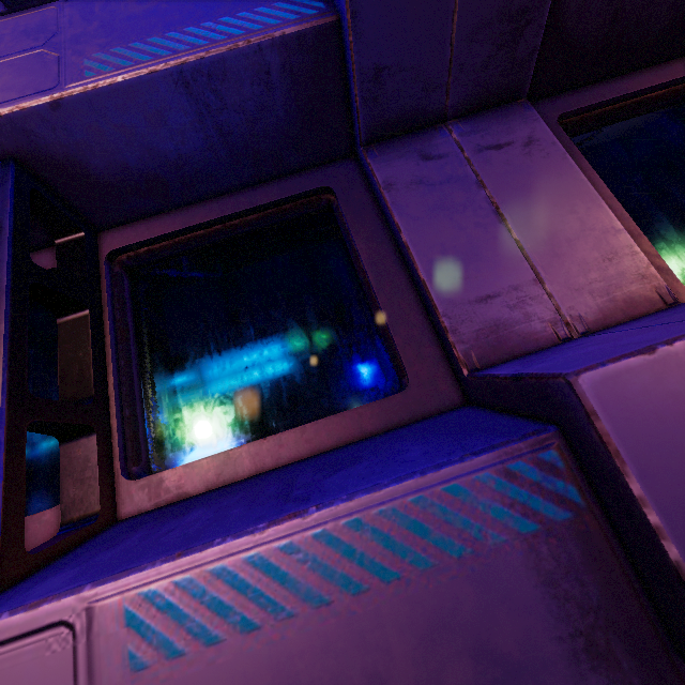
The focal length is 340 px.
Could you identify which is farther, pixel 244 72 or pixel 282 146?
pixel 282 146

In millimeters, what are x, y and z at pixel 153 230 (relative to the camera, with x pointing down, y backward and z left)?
(-569, -1741, 960)

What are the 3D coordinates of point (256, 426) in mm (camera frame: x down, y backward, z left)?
(379, -1545, 389)

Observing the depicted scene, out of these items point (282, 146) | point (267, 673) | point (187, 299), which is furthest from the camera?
point (187, 299)

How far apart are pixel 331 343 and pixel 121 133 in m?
1.28

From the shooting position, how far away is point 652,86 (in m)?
1.84

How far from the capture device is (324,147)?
1742 millimetres

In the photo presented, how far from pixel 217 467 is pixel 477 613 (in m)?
0.99

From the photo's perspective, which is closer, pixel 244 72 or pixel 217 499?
pixel 217 499

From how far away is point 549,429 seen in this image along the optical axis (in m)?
0.79

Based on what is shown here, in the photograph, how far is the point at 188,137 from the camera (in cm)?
155

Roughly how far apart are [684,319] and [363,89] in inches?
56.5

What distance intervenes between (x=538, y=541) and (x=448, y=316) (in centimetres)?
81

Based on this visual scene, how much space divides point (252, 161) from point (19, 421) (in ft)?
4.67

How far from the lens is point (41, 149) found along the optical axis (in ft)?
4.71

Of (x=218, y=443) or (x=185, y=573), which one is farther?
(x=218, y=443)

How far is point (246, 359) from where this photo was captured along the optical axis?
5.44 ft

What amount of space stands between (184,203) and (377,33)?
115 cm

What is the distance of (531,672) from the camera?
644 millimetres

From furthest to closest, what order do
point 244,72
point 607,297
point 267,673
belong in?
point 244,72 → point 607,297 → point 267,673

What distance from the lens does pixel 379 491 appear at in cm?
77

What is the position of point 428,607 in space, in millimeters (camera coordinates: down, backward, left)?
(532, -688, -173)

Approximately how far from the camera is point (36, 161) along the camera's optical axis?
146 cm
